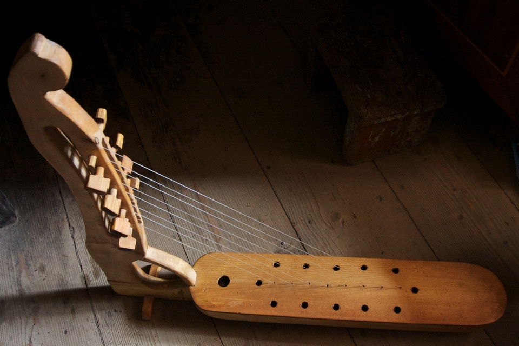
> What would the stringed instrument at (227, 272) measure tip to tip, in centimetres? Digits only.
77
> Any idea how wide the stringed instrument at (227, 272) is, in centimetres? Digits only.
15
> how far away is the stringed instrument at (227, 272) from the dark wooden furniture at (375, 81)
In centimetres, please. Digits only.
40
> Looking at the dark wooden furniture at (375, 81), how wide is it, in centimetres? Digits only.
19
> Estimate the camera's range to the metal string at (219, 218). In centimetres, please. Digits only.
123
